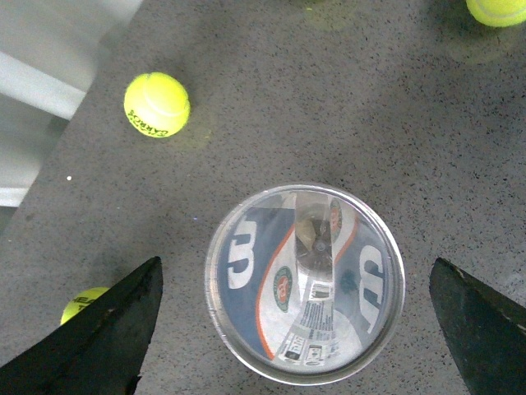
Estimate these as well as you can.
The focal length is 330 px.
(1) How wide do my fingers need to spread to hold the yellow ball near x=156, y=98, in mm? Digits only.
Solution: 68
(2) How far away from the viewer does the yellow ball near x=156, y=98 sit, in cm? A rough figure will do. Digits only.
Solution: 34
